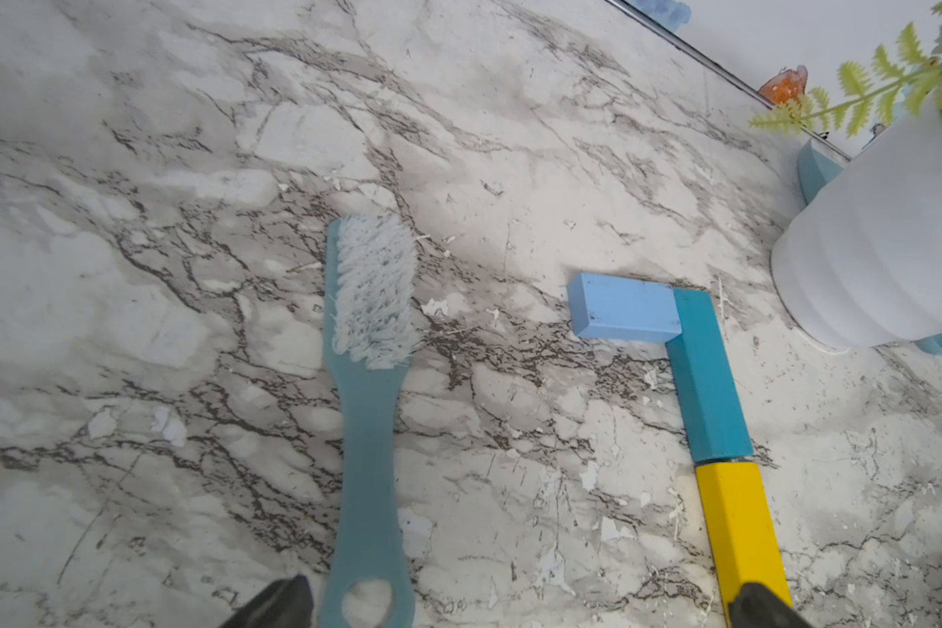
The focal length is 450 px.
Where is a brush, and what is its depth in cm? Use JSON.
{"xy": [368, 329], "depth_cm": 17.6}
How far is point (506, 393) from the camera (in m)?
0.206
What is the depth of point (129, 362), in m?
0.154
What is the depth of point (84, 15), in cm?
19.0
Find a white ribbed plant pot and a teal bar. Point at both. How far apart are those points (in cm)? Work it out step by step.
White ribbed plant pot: at (901, 258), depth ≈ 24.0 cm
Teal bar: at (716, 428), depth ≈ 22.8 cm
Gap across the image ≈ 13.5 cm
Depth gap = 24.0 − 22.8 = 1.2 cm
Straight-line distance = √(gap across the image² + depth gap²) = √(13.5² + 1.2²) = 13.6 cm
